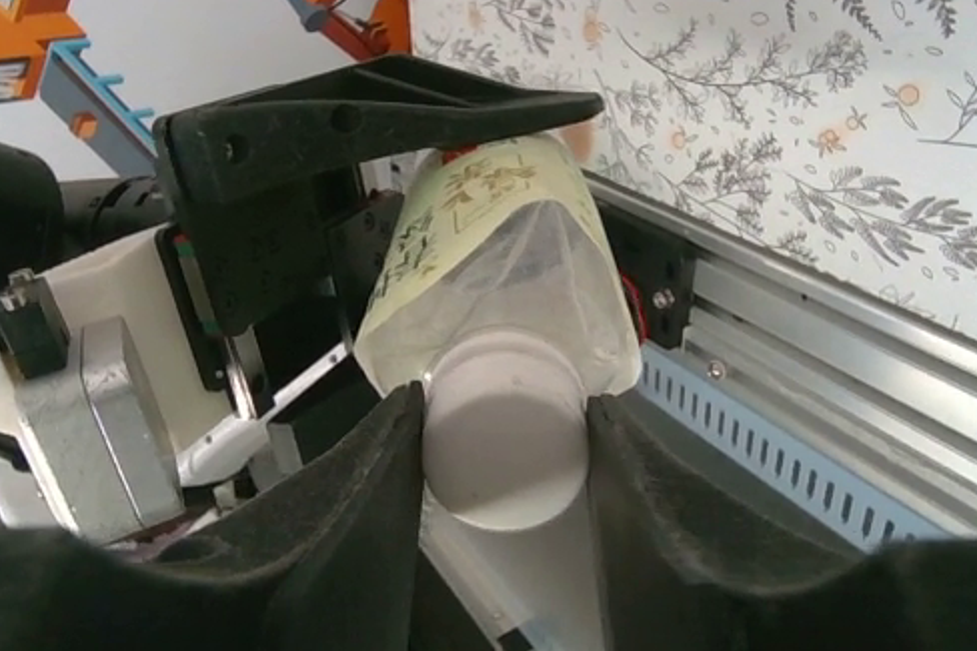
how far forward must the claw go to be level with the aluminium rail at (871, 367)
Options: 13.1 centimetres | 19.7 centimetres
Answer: 13.1 centimetres
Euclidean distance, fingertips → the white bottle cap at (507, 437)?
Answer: 1.6 centimetres
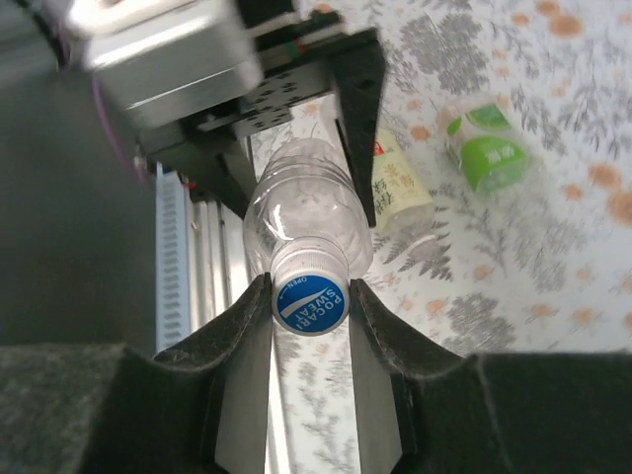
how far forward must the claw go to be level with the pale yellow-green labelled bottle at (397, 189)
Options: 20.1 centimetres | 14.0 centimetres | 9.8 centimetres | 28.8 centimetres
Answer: 20.1 centimetres
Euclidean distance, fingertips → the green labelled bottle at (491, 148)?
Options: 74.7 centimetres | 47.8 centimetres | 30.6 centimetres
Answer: 30.6 centimetres
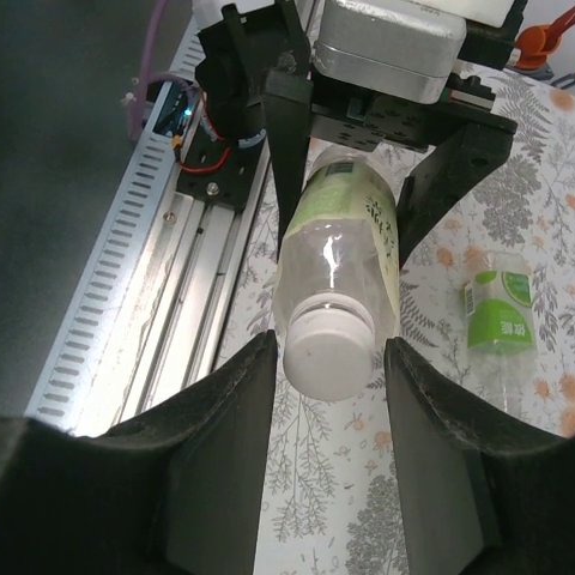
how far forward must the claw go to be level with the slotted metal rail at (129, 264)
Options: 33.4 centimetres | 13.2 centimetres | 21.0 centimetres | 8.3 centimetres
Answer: 21.0 centimetres
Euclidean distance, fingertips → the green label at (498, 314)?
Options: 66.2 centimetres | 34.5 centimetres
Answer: 34.5 centimetres
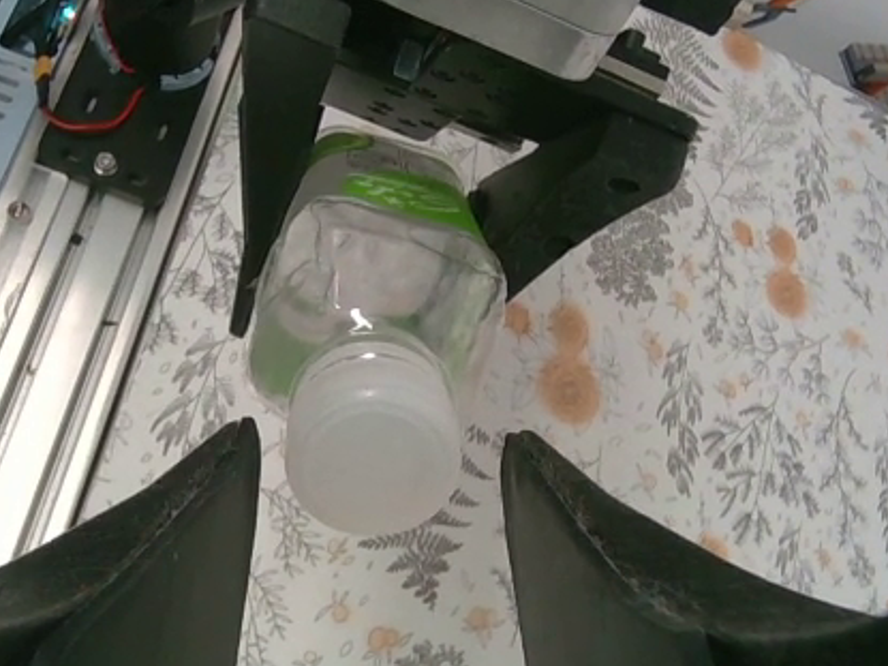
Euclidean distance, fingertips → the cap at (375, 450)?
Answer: 0.9 centimetres
